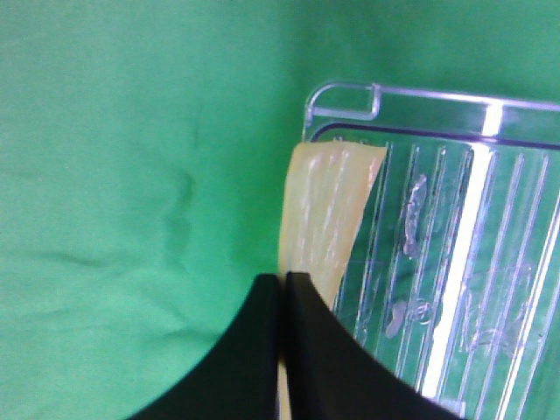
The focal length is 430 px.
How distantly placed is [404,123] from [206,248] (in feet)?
0.33

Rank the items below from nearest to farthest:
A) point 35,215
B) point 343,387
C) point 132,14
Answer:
1. point 343,387
2. point 132,14
3. point 35,215

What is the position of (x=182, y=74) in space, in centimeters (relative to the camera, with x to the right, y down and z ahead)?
(-3.8, -4.6, 17.3)

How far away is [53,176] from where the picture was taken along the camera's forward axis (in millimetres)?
183

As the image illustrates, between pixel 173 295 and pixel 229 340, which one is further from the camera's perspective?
pixel 173 295

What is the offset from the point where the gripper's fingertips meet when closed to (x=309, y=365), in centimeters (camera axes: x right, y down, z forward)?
(0.5, -0.2, -4.6)

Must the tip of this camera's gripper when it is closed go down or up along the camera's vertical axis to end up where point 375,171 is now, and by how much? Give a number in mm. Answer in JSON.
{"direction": "up", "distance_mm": 40}

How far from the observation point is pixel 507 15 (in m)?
0.17

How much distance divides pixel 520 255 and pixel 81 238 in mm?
193

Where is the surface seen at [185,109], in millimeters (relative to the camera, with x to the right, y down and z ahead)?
(-38, -33, 176)

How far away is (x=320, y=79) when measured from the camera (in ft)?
0.57

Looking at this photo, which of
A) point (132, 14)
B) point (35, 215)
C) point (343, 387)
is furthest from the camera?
point (35, 215)

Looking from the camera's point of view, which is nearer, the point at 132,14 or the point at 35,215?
the point at 132,14

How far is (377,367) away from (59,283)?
16.8 cm

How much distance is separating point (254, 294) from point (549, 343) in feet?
0.57

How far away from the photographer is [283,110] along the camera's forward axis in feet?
0.58

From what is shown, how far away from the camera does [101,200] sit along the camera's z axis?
0.19m

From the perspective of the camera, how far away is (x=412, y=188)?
0.18 meters

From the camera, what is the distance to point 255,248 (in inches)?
7.57

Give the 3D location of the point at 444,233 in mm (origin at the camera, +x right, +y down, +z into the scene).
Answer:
(73, 19, 191)

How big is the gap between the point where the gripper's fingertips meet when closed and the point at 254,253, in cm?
7.3

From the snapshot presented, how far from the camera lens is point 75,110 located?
0.18 metres

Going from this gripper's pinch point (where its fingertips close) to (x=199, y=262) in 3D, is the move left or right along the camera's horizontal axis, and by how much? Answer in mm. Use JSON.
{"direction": "left", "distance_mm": 35}

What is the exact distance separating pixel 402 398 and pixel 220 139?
0.13 m

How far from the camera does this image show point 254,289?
106 millimetres

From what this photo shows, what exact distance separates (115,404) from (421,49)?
0.21 m

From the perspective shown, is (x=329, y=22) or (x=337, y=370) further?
(x=329, y=22)
